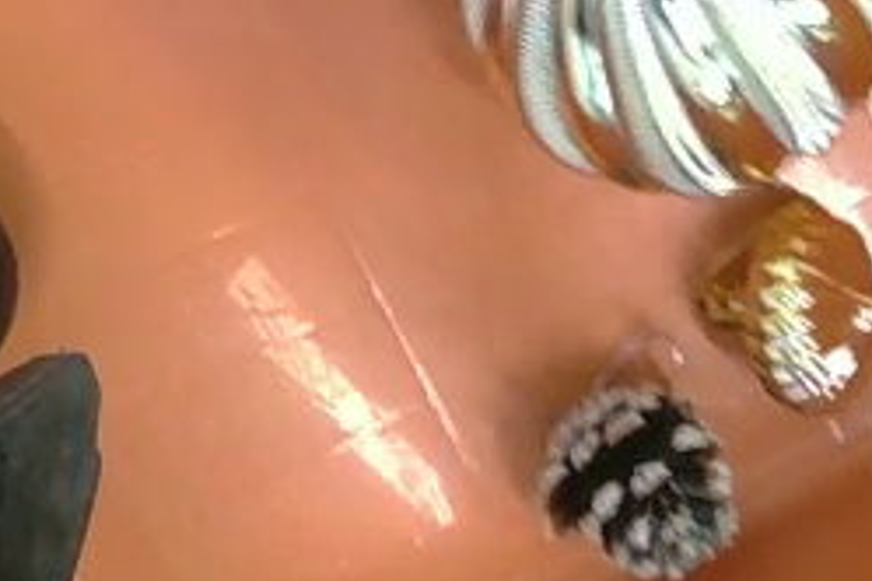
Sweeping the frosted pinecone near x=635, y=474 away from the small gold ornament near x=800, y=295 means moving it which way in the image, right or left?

left

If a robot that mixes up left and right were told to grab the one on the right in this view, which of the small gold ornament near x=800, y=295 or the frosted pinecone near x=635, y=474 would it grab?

the frosted pinecone

